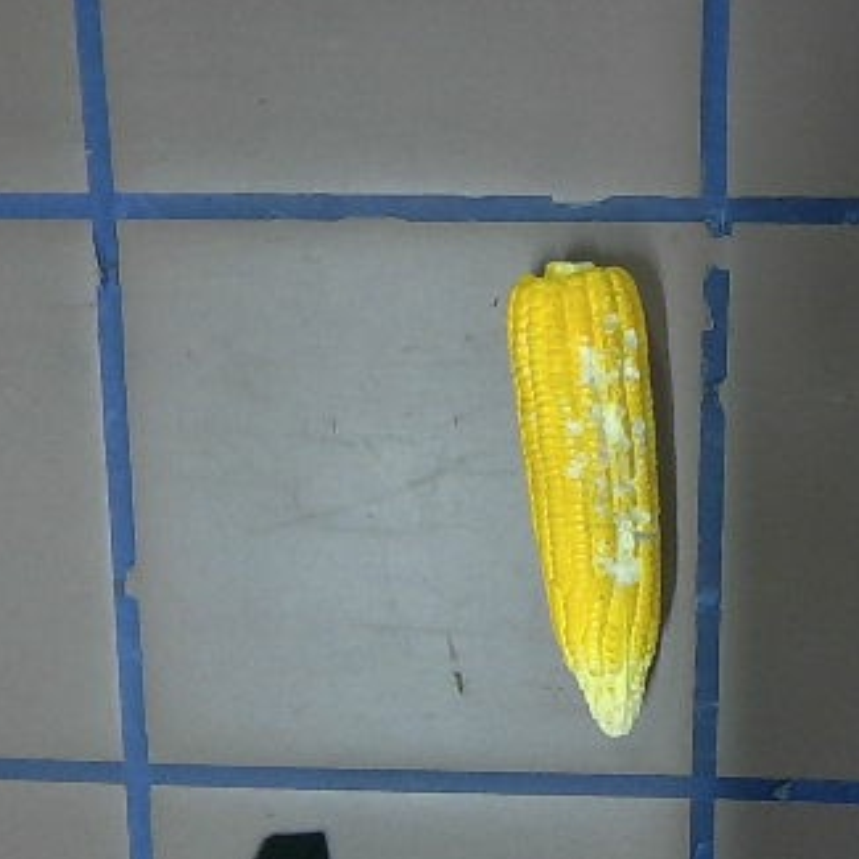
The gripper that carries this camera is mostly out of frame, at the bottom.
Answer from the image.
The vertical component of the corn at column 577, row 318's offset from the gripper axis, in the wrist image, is 6.3 cm up.
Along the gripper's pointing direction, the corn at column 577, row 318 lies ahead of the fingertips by 29.5 cm.
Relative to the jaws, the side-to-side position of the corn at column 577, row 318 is 2.1 cm to the left.
